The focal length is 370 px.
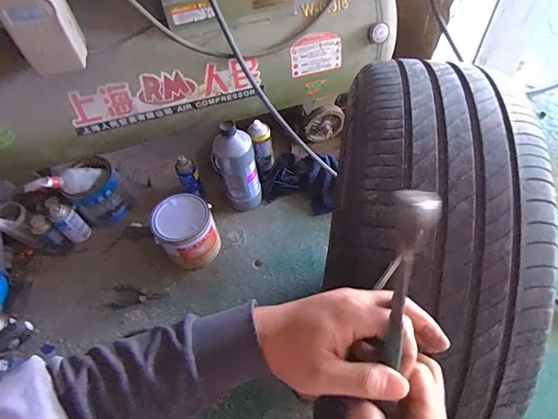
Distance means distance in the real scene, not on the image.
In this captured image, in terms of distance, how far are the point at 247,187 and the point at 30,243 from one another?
66.2 centimetres

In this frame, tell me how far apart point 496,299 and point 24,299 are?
1.149 meters

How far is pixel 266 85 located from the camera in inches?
39.52

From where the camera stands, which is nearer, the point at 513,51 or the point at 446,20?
the point at 446,20

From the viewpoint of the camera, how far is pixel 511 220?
0.359 metres

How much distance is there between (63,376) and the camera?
0.963 ft

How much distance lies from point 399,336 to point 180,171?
921 millimetres

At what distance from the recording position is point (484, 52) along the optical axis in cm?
121.9

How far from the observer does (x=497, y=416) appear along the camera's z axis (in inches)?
14.75

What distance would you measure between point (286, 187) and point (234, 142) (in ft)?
0.862

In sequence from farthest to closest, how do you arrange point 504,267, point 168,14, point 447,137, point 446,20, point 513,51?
point 513,51 > point 446,20 > point 168,14 > point 447,137 > point 504,267

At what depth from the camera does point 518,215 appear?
14.20 inches

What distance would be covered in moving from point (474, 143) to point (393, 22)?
29.56 inches

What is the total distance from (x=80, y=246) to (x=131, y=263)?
16.7cm

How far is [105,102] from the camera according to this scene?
909mm

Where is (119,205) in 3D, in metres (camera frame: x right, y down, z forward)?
(-0.488, -0.011, 1.134)

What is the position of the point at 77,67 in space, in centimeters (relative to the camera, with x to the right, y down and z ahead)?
(-43.7, -30.7, 80.6)

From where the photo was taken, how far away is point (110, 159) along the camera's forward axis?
128.1cm

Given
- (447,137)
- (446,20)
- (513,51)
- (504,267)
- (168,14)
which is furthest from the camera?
(513,51)

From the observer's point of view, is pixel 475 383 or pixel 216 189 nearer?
pixel 475 383

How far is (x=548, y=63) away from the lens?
57.63 inches

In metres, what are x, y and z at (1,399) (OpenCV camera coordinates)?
(-0.210, 0.144, 0.280)

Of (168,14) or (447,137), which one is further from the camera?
(168,14)
